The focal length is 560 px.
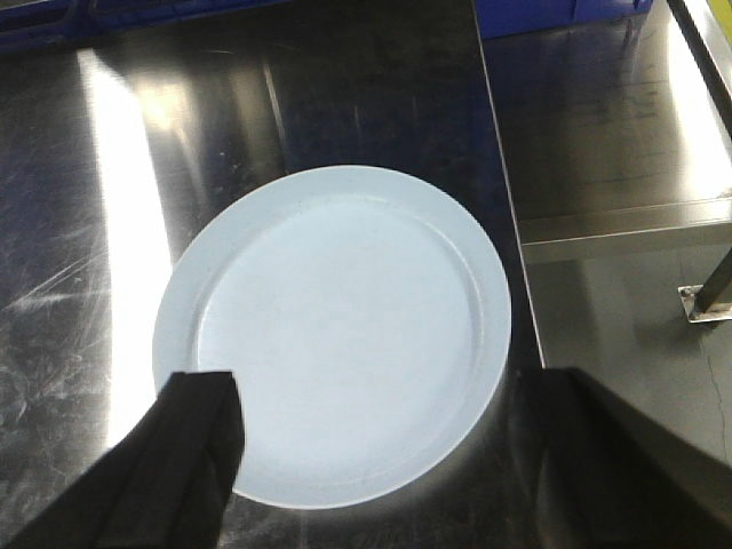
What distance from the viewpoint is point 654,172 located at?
31.60 inches

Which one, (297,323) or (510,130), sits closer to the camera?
(297,323)

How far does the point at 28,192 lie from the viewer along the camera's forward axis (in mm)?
393

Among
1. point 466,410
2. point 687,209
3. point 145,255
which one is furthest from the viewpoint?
point 687,209

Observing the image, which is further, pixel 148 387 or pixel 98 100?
pixel 98 100

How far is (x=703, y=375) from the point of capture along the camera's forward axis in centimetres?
101.6

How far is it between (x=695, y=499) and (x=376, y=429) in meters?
0.21

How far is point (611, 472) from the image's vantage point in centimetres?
8.2

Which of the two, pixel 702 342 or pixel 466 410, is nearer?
pixel 466 410

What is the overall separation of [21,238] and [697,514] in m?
0.40

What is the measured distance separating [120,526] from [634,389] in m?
1.11

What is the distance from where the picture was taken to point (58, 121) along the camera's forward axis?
1.403 feet

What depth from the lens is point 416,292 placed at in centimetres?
29.8

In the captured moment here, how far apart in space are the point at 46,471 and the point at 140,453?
0.25 meters

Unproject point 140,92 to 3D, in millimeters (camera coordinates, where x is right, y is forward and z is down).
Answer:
(-168, 430, -121)

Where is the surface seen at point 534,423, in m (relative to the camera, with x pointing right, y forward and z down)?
(0.028, 0.095, 0.028)

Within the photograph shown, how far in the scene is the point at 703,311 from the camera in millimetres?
1003

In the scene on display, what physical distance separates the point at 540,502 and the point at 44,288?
1.111ft

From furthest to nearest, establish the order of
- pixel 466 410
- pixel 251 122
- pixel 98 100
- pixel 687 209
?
pixel 687 209
pixel 98 100
pixel 251 122
pixel 466 410

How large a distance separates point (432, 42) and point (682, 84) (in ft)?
2.15

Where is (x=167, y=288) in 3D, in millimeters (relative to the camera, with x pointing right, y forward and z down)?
(-107, 311, 19)

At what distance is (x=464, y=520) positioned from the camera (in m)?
0.24

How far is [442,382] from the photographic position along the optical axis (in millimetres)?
270
